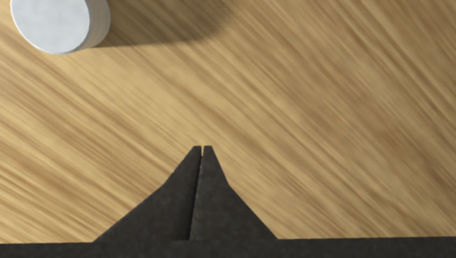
What lateral offset separates the cylinder at pixel (x=62, y=23) from the gripper's fingertips (meters)? Use signs: + is right.
-0.076
Left or right: where is pixel (x=57, y=52) relative to the jaws?
left
Please estimate the fingertips' distance from pixel (x=399, y=218). (Unit: meters)
0.202
left or right for pixel (x=316, y=11)
right
